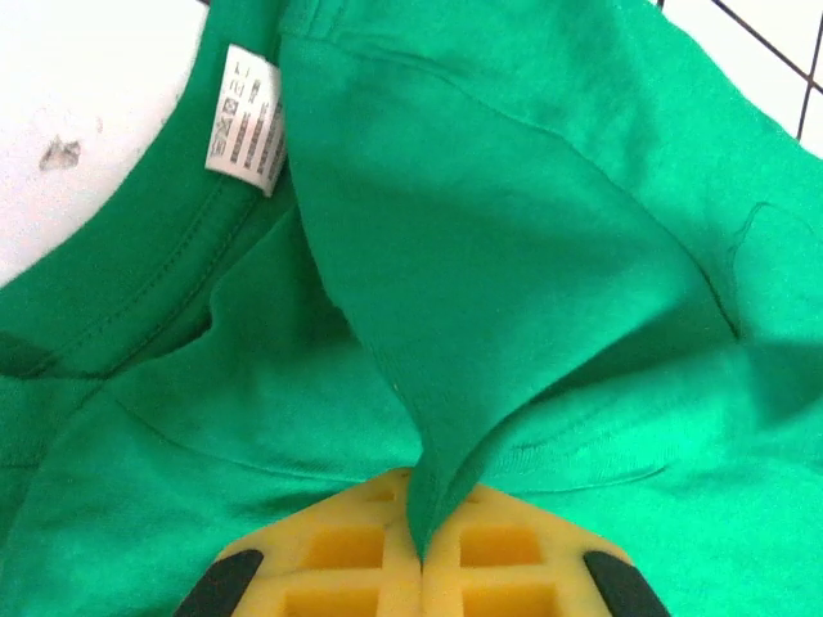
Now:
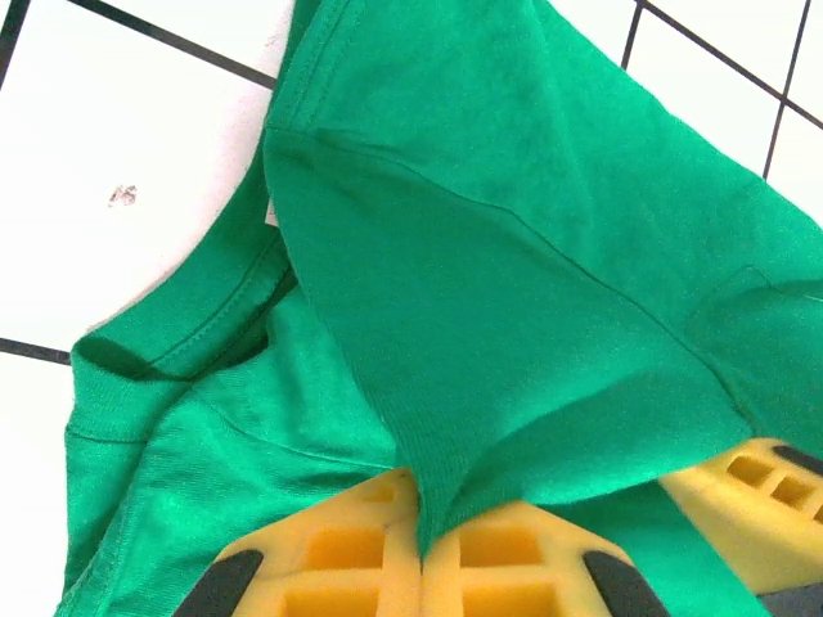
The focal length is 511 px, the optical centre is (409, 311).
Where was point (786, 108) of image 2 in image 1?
[812, 90]
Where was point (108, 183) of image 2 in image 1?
[40, 137]
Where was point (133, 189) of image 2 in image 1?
[75, 147]
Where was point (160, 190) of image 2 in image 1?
[112, 150]
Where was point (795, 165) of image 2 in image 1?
[822, 151]
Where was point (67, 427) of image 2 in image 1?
out of view
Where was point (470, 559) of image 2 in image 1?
on the gripper
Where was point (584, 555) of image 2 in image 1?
on the gripper
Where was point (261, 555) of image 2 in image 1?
on the gripper
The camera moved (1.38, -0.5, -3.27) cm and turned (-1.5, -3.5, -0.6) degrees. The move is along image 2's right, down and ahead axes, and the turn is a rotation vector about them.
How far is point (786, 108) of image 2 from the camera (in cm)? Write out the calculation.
Same point in image 1: (812, 90)
Lens distortion: small
With the camera's turn undone = (812, 90) rotated by (1.5, 3.5, 0.6) degrees = (873, 66)
Parallax in x = 873 - 786 = 87 px
Pixels from centre = 873 - 409 = 464 px
Depth = (focal length * move right - pixels from centre * move ahead) / parallax = (511 * 1.38 - 464 * (-3.27)) / 87 = (705.18 - (-1517.28)) / 87 = 2222.46 / 87 = 25.5 cm
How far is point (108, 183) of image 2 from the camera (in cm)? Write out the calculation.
Same point in image 1: (40, 137)
Lens distortion: small
With the camera's turn undone = (40, 137) rotated by (1.5, 3.5, 0.6) degrees = (84, 126)
Parallax in y = 126 - 183 = -57 px
Pixels from centre = 126 - 311 = -185 px
Depth = (focal length * move down - pixels from centre * move ahead) / parallax = (511 * (-0.5) - (-185) * (-3.27)) / (-57) = (-255.5 - 604.95) / (-57) = -860.45 / (-57) = 15.1 cm
